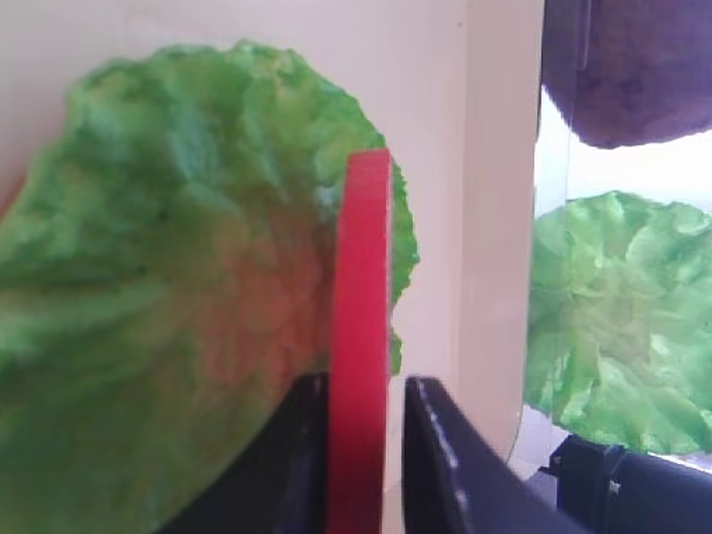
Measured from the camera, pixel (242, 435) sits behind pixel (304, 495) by 68 mm.
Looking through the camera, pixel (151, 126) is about 120 mm away.
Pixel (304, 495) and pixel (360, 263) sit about 34 mm from each other.
